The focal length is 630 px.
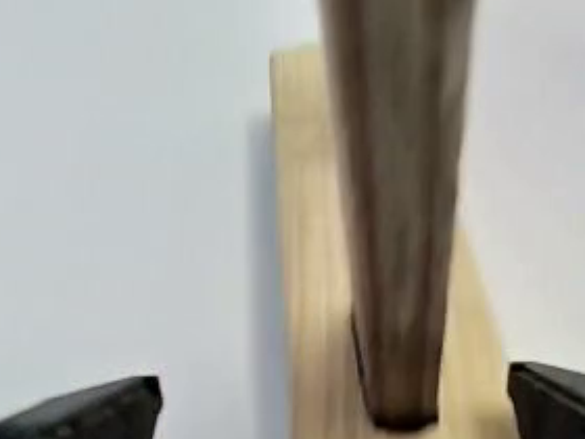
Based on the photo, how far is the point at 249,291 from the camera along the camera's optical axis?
14.9 centimetres

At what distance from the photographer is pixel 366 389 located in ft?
0.29

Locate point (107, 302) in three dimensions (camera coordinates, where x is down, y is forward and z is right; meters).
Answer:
(0.019, 0.147, -0.043)

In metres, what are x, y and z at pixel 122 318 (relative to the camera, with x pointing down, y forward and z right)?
(0.022, 0.143, -0.039)

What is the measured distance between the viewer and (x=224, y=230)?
0.16 metres

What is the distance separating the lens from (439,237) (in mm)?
67

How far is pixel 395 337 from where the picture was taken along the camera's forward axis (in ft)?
0.26

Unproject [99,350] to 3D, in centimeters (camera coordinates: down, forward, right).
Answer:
(2.8, 13.6, -4.2)

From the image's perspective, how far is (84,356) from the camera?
13.4 centimetres

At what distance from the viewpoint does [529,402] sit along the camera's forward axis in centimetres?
8.6

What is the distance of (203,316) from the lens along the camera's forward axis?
0.14 metres

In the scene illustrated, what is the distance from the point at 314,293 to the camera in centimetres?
11.1

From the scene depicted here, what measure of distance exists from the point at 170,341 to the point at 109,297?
21 mm
